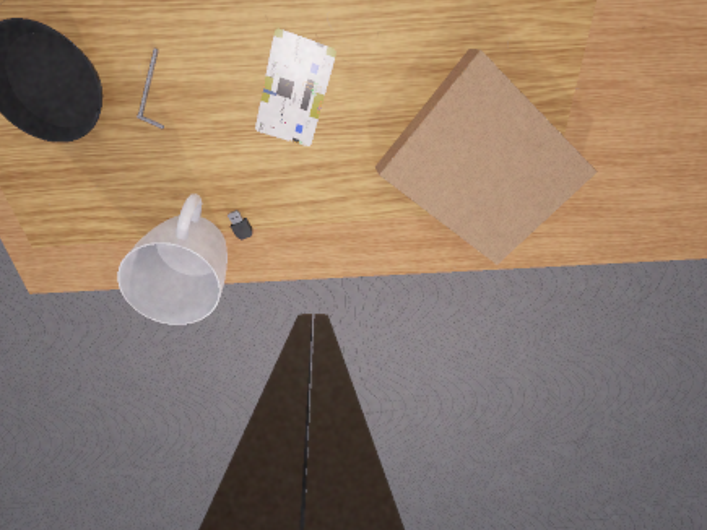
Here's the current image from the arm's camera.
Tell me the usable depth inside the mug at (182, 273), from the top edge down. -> About 7.5 cm.
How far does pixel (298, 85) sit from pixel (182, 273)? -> About 23.4 cm.
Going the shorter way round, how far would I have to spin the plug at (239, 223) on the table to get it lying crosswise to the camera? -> About 70°.
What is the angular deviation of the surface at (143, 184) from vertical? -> About 90°.
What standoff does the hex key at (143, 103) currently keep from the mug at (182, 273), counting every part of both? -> About 6.4 cm.
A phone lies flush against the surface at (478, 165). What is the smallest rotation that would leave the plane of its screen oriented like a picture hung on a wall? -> About 90°.
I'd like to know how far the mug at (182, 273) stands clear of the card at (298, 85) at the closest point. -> About 8.1 cm.
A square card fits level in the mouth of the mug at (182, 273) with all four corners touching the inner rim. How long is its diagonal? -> About 8.7 cm.
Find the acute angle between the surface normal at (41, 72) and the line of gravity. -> About 0°.
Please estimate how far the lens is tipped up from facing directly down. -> About 31°.
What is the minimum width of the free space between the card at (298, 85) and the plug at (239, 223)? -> About 8.2 cm.
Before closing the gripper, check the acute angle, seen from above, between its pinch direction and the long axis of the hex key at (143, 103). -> About 64°.
